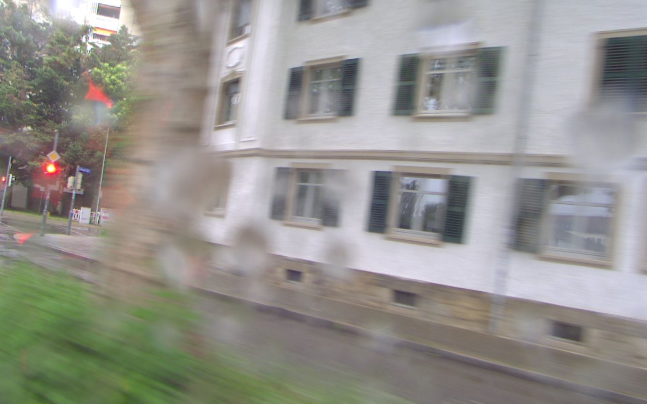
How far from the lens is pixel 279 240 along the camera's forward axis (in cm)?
1398

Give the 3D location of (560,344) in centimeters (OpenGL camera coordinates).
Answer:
(485, -283, -985)

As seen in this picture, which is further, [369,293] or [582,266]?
[369,293]

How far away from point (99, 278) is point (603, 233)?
11.3 m

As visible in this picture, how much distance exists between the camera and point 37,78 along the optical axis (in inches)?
1750

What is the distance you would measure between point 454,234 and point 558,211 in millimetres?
2265

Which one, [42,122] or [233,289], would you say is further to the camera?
[42,122]

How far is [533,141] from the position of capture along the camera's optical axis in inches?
422

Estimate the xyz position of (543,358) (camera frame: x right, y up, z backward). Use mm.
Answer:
(3994, -2760, -8723)

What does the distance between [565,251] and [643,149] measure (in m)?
2.39

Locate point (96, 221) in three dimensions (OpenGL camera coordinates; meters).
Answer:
(-19.87, -1.69, -40.51)

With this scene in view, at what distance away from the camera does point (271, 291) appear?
12.6m

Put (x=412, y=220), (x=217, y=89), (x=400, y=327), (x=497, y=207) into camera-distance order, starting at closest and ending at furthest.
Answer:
(x=217, y=89) < (x=400, y=327) < (x=497, y=207) < (x=412, y=220)

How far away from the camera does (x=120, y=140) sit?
1816 inches

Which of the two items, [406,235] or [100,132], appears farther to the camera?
[100,132]

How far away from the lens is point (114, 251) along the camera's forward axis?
56.7 feet

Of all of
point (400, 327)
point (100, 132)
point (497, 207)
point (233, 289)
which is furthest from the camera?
point (100, 132)

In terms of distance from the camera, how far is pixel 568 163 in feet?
33.6

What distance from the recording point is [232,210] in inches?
601

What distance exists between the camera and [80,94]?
4278 cm

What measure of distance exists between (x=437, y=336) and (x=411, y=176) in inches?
166

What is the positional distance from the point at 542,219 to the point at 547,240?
47cm

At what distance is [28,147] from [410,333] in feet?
130
